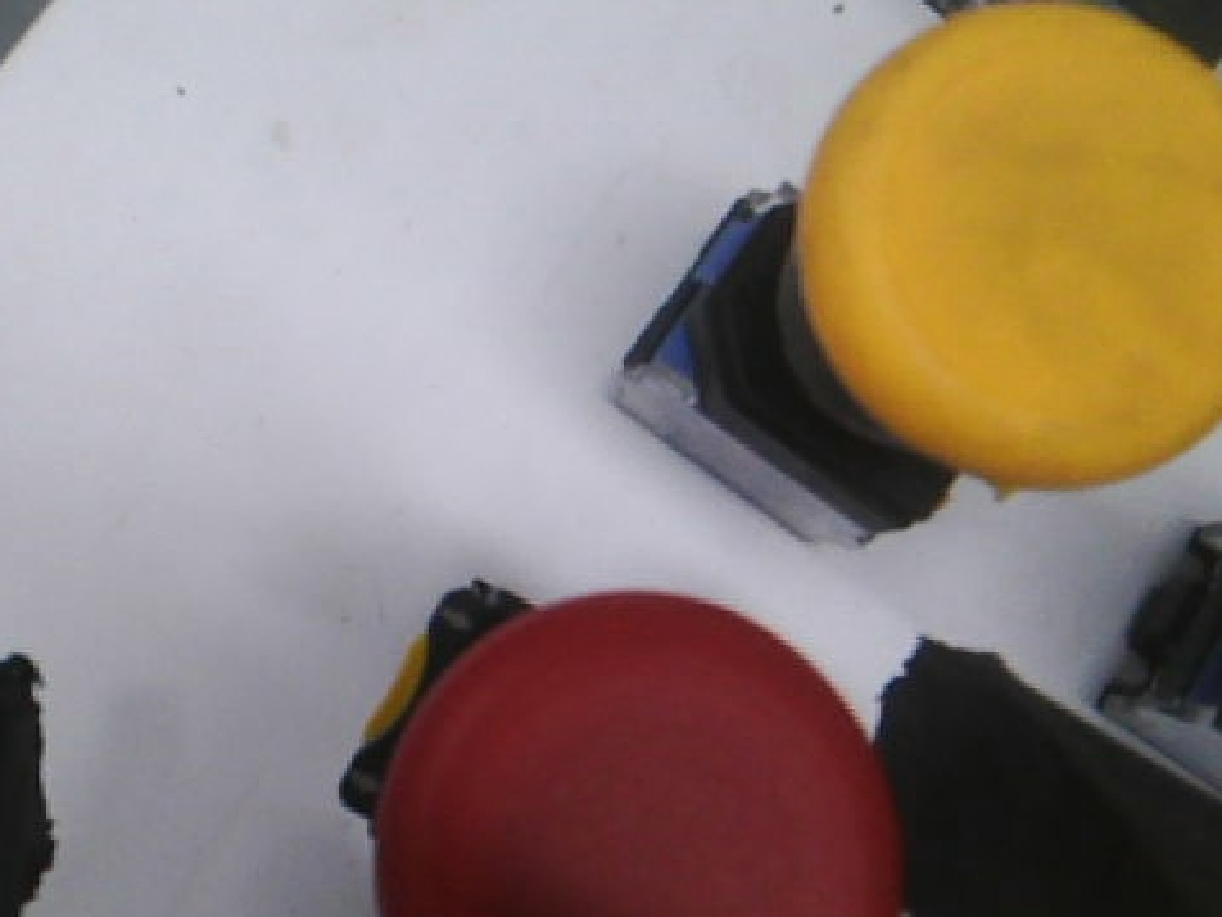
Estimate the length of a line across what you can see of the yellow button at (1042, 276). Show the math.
Physical span: about 3.8 cm
Opposite edges: (1042, 3), (1042, 486)
Span in the image = 486 - 3 = 483 px
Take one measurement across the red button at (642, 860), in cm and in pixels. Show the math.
Physical span: about 3.8 cm
Opposite edges: (378, 860), (899, 860)
Span in the image = 899 - 378 = 521 px
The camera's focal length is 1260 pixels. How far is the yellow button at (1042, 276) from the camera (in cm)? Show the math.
Depth = focal length * physical span / span in the image = 1260 * 3.8 / 483 = 9.9 cm
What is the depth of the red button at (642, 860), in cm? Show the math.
Depth = focal length * physical span / span in the image = 1260 * 3.8 / 521 = 9.2 cm
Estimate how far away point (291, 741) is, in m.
0.162
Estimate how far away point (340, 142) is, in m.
0.172
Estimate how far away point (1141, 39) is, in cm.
9.9
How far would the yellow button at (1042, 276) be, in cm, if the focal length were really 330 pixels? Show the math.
Depth = focal length * physical span / span in the image = 330 * 3.8 / 483 = 2.6 cm
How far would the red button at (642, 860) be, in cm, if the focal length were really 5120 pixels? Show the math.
Depth = focal length * physical span / span in the image = 5120 * 3.8 / 521 = 37.3 cm
